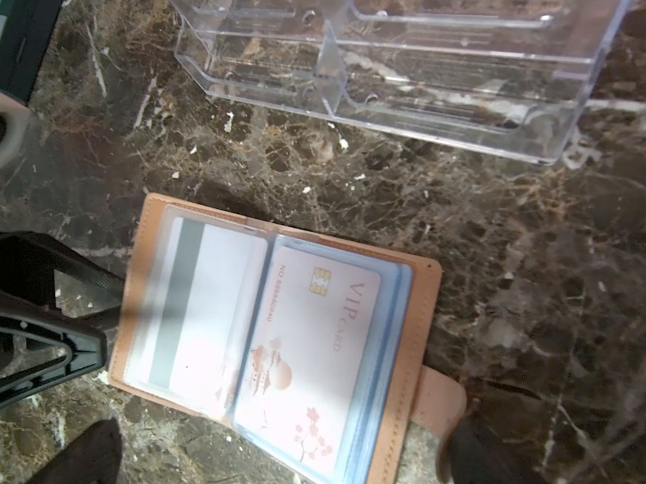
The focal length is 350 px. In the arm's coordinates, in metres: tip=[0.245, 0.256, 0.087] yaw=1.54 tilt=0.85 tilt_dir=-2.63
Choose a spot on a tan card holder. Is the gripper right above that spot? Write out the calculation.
Tan card holder: pixel (426, 398)
Going straight down, the gripper lands at: (355, 397)
Gap right in the picture ≈ 0.027 m
Gap up in the picture ≈ 0.001 m
Picture right, in the arm's axes = (cos(yaw), sin(yaw)) = (cos(1.54), sin(1.54)) = (0.031, 1.000)
Picture up, in the arm's axes = (-sin(yaw), cos(yaw)) = (-1.000, 0.031)
Move = gap right · picture right + gap up · picture up = 0.027 · (0.031, 1.000) + 0.001 · (-1.000, 0.031) = (0.000, 0.027) m
New position = tip + move = (0.245, 0.256) + (0.000, 0.027) = (0.245, 0.283) m
Length of the move = √(0.000² + 0.027²) = 0.027 m
Lined up (within 0.02 m)? 0.027 ≥ 0.02, so no
